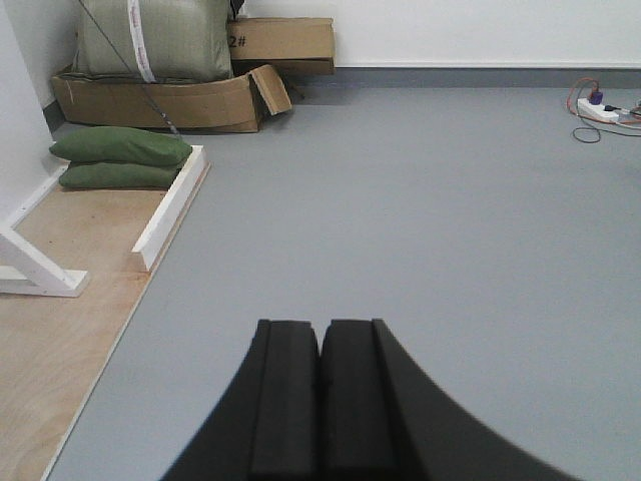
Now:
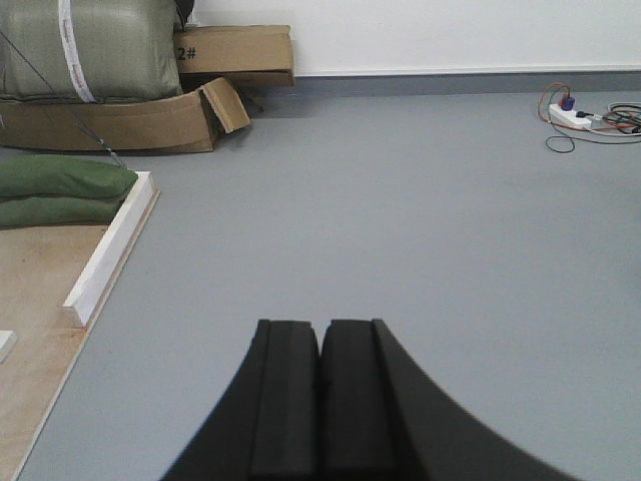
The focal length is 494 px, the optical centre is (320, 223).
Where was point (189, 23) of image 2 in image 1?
[240, 14]
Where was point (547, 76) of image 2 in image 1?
[578, 72]
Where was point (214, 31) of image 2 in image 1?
[263, 22]
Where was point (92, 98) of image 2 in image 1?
[153, 79]
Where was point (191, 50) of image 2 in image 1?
[242, 38]
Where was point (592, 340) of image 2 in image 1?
[602, 303]
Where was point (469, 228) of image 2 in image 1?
[493, 206]
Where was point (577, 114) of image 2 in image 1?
[605, 108]
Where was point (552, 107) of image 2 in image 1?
[580, 101]
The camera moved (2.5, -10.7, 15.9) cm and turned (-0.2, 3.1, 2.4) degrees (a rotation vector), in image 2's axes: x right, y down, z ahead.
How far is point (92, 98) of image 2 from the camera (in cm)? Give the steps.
Same point in image 1: (153, 79)
Lens distortion: small
Without the rotation = (153, 79) rotated by (0.2, -3.1, -2.4) degrees = (116, 82)
Shift in x = 116 - 92 = 24 px
Pixels from centre = 116 - 320 = -204 px
Depth = (focal length · move right - pixels from centre · move ahead) / shift = (494 · 2.5 - (-204) · 15.9) / 24 = (1235 - (-3243.6)) / 24 = 4478.6 / 24 = 186.6 cm
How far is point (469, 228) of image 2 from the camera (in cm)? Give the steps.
Same point in image 1: (493, 206)
Lens distortion: small
Without the rotation = (493, 206) rotated by (0.2, -3.1, -2.4) degrees = (463, 198)
Shift in y = 198 - 228 = -30 px
Pixels from centre = 198 - 223 = -25 px
Depth = (focal length · move down - pixels from centre · move ahead) / shift = (494 · (-10.7) - (-25) · 15.9) / (-30) = (-5285.8 - (-397.5)) / (-30) = -4888.3 / (-30) = 162.9 cm
